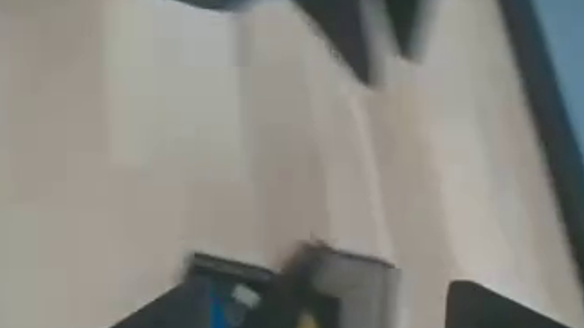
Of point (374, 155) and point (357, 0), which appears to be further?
point (374, 155)

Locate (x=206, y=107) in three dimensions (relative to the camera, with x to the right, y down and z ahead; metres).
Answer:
(-0.060, -0.039, 0.414)

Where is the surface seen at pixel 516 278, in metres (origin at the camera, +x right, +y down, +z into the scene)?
(0.162, 0.083, 0.419)

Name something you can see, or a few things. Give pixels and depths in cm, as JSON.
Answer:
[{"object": "organizer", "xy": [325, 300], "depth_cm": 29.2}]

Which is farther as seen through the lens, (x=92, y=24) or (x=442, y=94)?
(x=442, y=94)

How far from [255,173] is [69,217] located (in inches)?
4.89

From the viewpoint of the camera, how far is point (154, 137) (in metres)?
0.396

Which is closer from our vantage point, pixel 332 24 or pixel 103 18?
pixel 332 24

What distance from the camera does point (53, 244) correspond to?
13.88 inches

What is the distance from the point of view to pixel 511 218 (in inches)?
17.24

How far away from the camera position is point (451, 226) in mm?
424

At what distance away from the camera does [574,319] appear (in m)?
0.417

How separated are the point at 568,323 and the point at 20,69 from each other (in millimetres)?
421

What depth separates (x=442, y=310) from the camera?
0.396 m

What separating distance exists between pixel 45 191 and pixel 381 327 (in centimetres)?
22.3

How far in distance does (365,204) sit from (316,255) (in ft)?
0.402

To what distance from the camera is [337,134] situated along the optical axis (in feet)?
1.413

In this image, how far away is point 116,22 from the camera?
0.423 meters
